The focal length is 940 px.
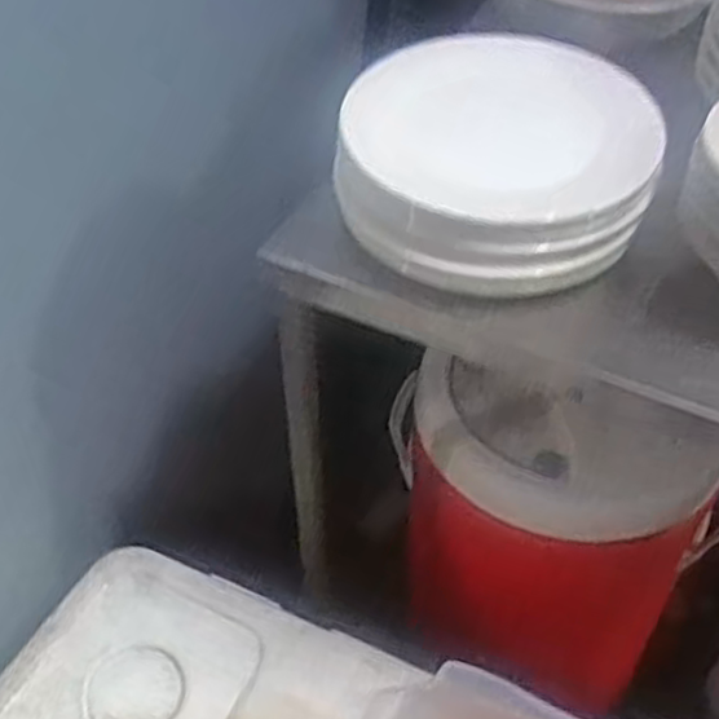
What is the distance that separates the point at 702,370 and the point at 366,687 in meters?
0.425

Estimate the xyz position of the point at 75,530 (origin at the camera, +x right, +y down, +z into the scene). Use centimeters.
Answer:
(-29.0, 17.5, 95.5)

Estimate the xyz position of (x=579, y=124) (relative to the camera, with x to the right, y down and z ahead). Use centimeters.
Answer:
(13.8, -14.6, 58.8)

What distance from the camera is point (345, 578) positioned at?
1248mm

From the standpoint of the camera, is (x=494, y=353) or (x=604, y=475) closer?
(x=494, y=353)

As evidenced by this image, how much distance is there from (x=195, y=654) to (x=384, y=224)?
0.460 metres

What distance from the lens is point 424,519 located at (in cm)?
99.4

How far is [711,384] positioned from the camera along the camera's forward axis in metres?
0.520

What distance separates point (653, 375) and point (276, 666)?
0.462 m

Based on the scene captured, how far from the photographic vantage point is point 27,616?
91.5 cm

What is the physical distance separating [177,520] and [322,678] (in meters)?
0.303

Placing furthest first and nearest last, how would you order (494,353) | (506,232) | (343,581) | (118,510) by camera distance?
(343,581) → (118,510) → (494,353) → (506,232)

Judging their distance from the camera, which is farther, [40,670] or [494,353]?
[40,670]

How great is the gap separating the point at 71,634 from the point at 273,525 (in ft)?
1.018

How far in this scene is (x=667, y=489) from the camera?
80.3 cm

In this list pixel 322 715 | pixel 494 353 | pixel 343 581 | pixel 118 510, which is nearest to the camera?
pixel 494 353

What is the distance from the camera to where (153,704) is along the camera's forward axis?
804mm

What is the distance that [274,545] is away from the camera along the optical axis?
3.623 feet

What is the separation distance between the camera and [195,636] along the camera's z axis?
83.8 centimetres

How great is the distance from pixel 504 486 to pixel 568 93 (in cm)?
35.7

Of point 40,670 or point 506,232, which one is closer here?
point 506,232

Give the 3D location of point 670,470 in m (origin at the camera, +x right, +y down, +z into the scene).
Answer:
(0.269, 0.096, 0.803)

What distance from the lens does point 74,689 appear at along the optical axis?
0.805 meters
